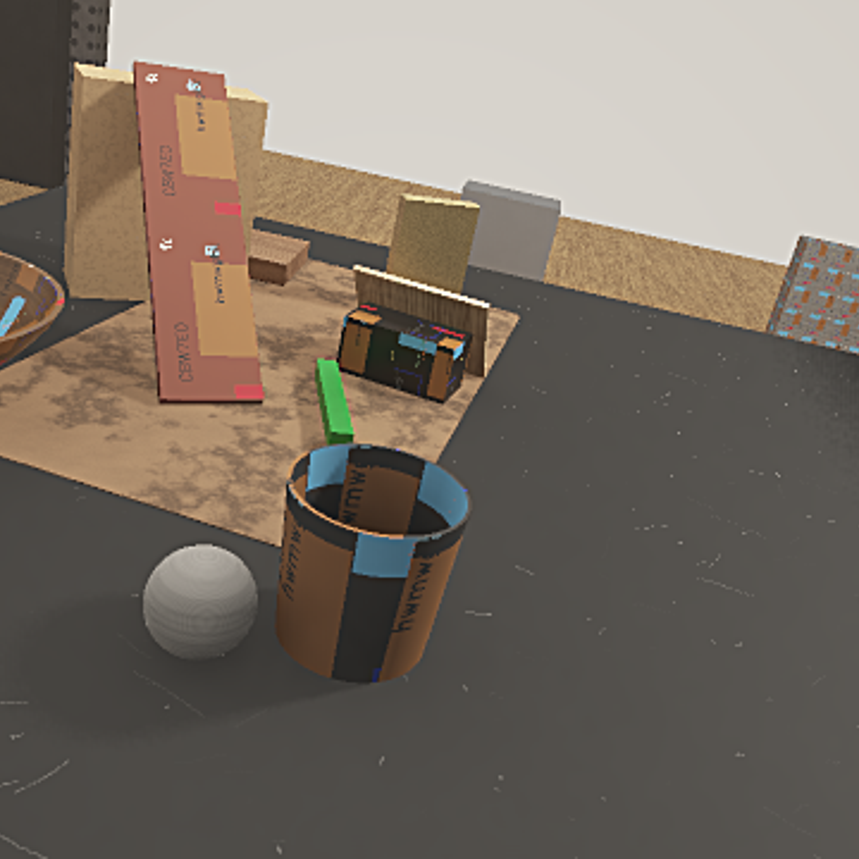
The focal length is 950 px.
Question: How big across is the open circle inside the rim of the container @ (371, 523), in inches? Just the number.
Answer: 2.7

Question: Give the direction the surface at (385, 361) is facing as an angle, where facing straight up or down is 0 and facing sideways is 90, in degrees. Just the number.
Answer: 90

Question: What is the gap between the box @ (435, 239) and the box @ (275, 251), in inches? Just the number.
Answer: 3.3

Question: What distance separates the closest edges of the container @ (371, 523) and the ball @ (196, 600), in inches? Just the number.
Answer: 0.4

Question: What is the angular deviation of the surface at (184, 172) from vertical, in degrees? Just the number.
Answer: 49

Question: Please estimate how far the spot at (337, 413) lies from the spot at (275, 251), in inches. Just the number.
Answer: 12.0

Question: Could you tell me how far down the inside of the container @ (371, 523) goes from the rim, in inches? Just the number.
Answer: 2.4

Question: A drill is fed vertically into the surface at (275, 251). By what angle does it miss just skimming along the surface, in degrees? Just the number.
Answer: 88

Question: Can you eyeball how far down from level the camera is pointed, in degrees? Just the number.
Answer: 24

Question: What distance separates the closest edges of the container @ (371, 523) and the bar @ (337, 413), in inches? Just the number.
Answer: 5.0

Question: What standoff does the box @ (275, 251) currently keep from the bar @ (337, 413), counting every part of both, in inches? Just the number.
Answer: 7.4

